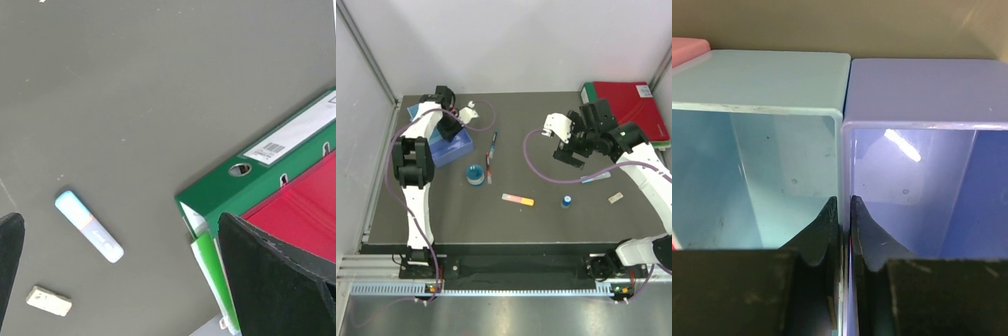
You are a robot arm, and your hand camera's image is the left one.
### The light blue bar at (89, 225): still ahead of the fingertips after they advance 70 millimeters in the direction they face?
Yes.

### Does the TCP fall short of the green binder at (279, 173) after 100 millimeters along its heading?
Yes.

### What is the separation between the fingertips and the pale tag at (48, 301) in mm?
299

